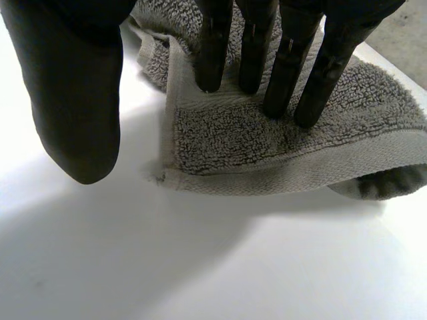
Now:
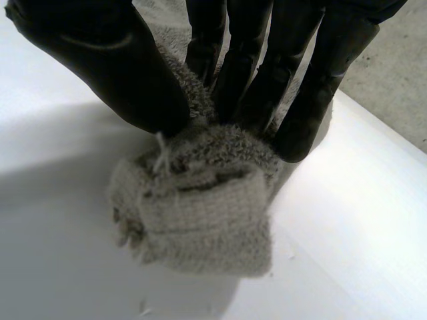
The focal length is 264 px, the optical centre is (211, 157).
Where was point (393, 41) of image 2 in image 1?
out of view
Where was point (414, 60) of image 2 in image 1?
out of view
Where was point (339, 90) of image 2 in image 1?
[372, 50]
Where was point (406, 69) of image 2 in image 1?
out of view
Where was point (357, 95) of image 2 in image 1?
[390, 55]
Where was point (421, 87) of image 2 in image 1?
out of view
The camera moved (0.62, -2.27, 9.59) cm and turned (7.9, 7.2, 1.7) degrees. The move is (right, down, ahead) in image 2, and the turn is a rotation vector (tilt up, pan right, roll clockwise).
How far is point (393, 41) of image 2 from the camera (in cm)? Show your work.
Match in image 1: out of view, so can't triangulate
Depth ≈ 49.7 cm
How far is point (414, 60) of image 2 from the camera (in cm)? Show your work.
Match in image 1: out of view, so can't triangulate
Depth ≈ 48.7 cm
